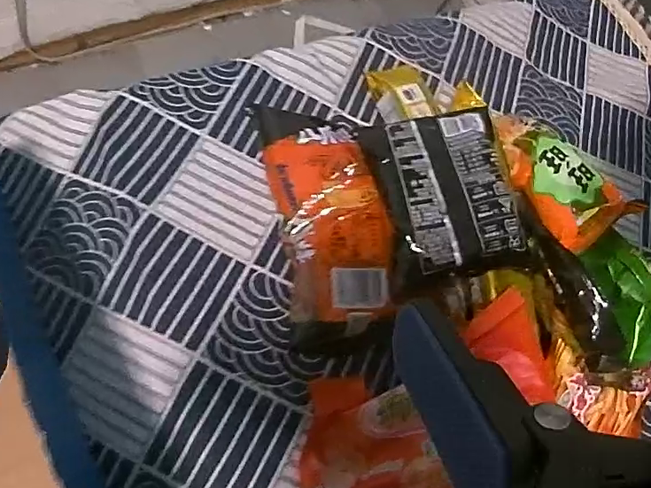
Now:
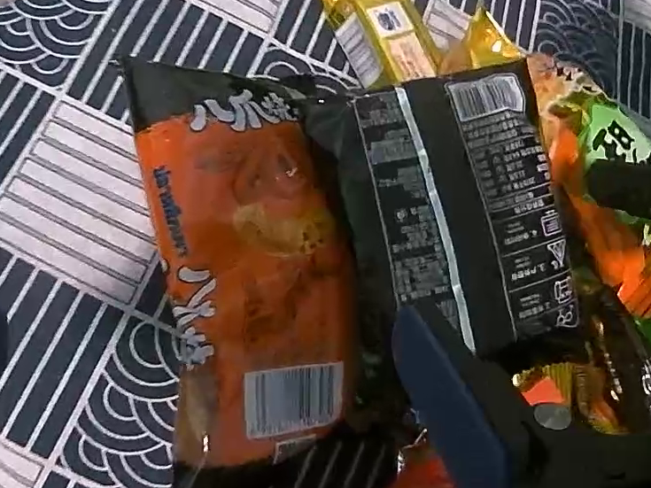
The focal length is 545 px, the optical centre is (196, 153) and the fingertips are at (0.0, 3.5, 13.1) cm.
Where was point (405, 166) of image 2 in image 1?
[415, 159]
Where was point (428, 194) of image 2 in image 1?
[428, 173]
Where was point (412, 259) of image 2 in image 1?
[421, 205]
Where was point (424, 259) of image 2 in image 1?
[428, 205]
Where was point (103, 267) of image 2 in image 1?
[233, 237]
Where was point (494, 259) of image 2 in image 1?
[467, 206]
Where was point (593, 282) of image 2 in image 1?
[541, 232]
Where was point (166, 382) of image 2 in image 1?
[273, 308]
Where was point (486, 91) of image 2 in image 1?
[461, 121]
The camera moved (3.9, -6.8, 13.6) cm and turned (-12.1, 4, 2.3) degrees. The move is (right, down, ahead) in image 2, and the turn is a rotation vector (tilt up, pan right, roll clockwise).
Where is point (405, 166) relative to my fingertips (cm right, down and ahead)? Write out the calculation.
In image 1: (415, 159)
Lens distortion: small
With the camera's turn undone = (415, 159) rotated by (12.1, -4, -2.3) degrees = (374, 36)
Parallax in y = 36 - 166 = -130 px
Pixels from centre = 36 - 153 = -117 px
Depth = (focal length · move down - pixels from centre · move ahead) / parallax = (545 · (-6.8) - (-117) · 13.6) / (-130) = (-3706 - (-1591.2)) / (-130) = -2114.8 / (-130) = 16.3 cm
Right of the camera ≈ 6.6 cm
Down from the camera ≈ 0.4 cm
Offset = (right, down, depth) - fingertips = (6.6, 0.4, 16.3) - (0.0, 3.5, 13.1) = (6.6, -3.1, 3.2) cm
Is that point where the fingertips would close? no
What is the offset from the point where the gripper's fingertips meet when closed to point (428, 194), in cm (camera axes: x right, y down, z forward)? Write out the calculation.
In image 1: (428, 173)
Lens distortion: large, but it has little effect on this depth
With the camera's turn undone = (428, 173) rotated by (12.1, -4, -2.3) degrees = (386, 49)
Parallax in y = 49 - 194 = -145 px
Pixels from centre = 49 - 153 = -104 px
Depth = (focal length · move down - pixels from centre · move ahead) / parallax = (545 · (-6.8) - (-104) · 13.6) / (-145) = (-3706 - (-1414.4)) / (-145) = -2291.6 / (-145) = 15.8 cm
Right of the camera ≈ 7.3 cm
Down from the camera ≈ 1.3 cm
Offset = (right, down, depth) - fingertips = (7.3, 1.3, 15.8) - (0.0, 3.5, 13.1) = (7.3, -2.2, 2.7) cm
Is that point where the fingertips would close? no
